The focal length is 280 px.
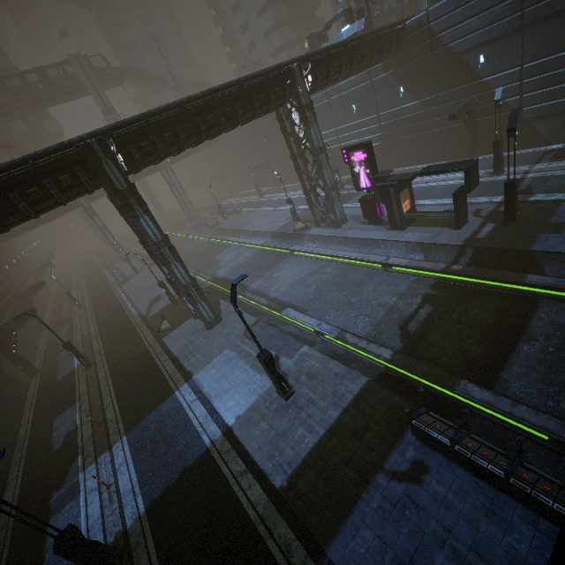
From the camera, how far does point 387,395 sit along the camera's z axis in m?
10.2

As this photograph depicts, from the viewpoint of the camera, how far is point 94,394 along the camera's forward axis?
58.3ft

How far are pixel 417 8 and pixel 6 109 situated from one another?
59869 mm

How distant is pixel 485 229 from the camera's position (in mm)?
16094

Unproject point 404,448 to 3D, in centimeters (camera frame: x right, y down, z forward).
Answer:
(374, 509, 864)

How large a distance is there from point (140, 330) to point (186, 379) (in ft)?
32.0

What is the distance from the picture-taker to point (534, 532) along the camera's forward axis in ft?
20.7

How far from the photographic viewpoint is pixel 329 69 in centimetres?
2005

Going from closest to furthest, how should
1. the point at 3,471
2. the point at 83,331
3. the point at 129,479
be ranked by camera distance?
the point at 129,479 < the point at 3,471 < the point at 83,331

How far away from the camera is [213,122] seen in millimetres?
16031

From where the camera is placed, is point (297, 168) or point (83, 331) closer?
point (297, 168)

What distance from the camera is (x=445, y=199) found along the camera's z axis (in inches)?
833

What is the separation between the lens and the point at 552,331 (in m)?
11.0

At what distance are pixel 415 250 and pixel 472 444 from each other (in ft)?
41.3

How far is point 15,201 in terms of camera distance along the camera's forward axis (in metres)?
11.8

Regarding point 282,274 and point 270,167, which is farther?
point 270,167

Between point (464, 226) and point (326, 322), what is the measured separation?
10.5 meters

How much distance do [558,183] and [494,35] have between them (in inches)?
484

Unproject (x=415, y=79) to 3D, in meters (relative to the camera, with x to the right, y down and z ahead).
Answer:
(12.06, -18.47, 25.64)

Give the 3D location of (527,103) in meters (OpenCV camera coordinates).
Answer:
(18.37, -13.41, 21.19)

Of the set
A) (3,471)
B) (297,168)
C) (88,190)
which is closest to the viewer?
(88,190)

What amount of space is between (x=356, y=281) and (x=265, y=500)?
13298mm

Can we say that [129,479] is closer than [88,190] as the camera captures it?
Yes
